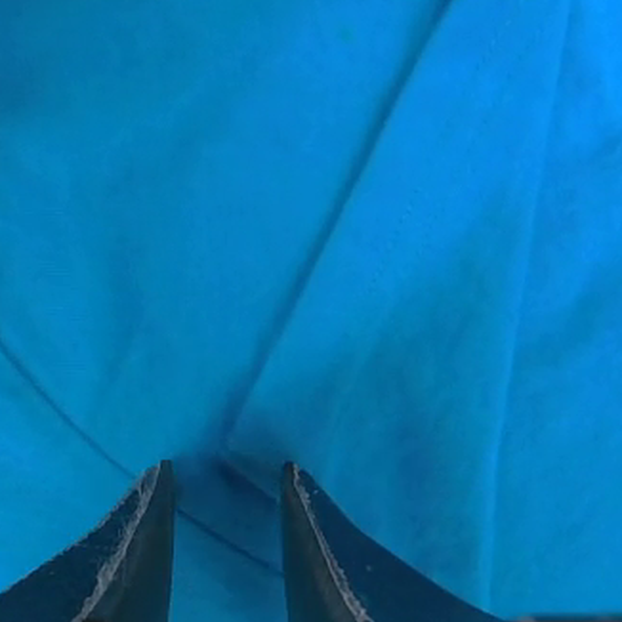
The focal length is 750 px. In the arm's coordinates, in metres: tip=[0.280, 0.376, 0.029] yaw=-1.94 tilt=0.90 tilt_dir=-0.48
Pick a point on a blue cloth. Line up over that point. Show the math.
Blue cloth: at (460, 220)
Spot straight below the gripper: (220, 485)
Error right in the image ≈ 0.051 m
Error up in the image ≈ 0.056 m
Image right, in the arm's axes = (cos(yaw), sin(yaw)) = (cos(-1.94), sin(-1.94)) = (-0.361, -0.933)
Image up, in the arm's axes = (-sin(yaw), cos(yaw)) = (0.933, -0.361)
Move = error right * image right + error up * image up = 0.051 * (-0.361, -0.933) + 0.056 * (0.933, -0.361) = (0.034, -0.068) m
New position = tip + move = (0.280, 0.376) + (0.034, -0.068) = (0.314, 0.308) m
Length of the move = sqrt(0.034^2 + (-0.068)^2) = 0.076 m
Lined up to begin with (within 0.02 m)? 0.076 >= 0.02, so no
